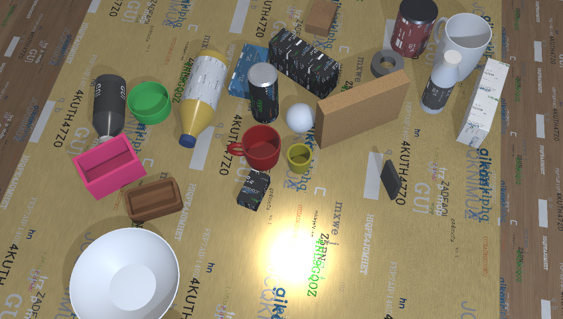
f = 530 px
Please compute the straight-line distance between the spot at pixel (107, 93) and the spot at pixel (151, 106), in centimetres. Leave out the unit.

8.8

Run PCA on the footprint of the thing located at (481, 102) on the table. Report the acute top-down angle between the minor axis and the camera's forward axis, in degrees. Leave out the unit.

66

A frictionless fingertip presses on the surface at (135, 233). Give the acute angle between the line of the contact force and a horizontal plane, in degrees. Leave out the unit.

33

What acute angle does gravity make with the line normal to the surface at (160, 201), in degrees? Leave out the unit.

0

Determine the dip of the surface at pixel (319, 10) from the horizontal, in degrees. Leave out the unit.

0

